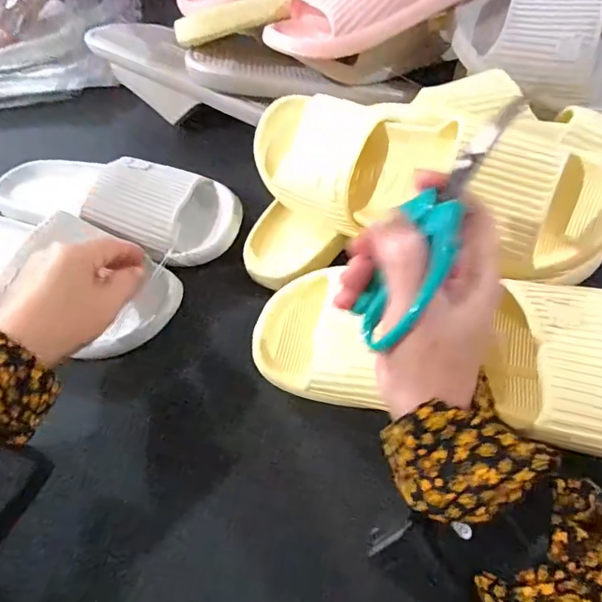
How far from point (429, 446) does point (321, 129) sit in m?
0.285

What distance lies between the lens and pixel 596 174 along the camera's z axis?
1.020ft

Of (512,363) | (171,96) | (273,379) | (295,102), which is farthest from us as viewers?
(171,96)

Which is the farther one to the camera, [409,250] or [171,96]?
[171,96]

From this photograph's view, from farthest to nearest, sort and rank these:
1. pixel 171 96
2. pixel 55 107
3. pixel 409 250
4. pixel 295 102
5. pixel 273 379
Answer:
pixel 55 107
pixel 171 96
pixel 295 102
pixel 273 379
pixel 409 250

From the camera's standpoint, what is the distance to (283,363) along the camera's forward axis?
14.16 inches

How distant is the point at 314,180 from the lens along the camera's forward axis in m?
0.417

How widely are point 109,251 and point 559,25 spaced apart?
45.0 cm

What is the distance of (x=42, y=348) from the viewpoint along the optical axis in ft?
0.943

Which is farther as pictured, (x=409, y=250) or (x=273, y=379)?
(x=273, y=379)

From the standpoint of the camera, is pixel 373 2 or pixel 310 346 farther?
pixel 373 2

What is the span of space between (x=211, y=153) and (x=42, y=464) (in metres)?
0.399

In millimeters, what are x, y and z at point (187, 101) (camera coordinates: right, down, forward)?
(-130, -231, 547)

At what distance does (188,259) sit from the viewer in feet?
1.423

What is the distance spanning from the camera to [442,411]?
0.740 feet

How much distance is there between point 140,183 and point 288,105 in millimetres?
153

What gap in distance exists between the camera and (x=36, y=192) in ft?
1.667

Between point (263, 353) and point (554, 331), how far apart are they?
20.2cm

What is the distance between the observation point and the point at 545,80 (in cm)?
44.1

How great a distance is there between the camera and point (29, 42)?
631 mm

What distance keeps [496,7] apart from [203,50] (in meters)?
0.313

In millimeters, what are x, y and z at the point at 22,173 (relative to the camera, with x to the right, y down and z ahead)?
(-295, -136, 513)

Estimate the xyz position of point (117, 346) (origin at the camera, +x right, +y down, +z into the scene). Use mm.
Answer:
(-148, 37, 386)
